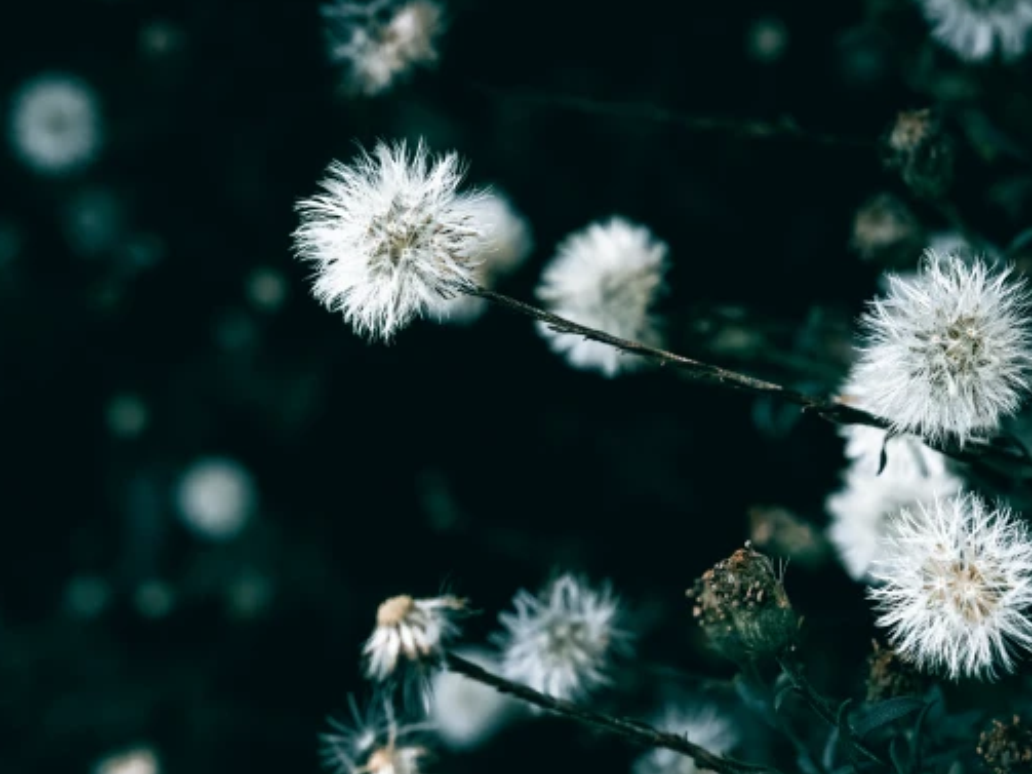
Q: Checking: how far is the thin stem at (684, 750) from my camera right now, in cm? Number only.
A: 18.0
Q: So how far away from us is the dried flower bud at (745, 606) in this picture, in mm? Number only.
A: 182
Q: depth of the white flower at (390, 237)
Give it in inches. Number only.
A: 7.2
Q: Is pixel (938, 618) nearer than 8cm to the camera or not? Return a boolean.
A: False
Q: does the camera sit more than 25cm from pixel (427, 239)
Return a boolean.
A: False
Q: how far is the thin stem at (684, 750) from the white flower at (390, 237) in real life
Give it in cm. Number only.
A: 6.7
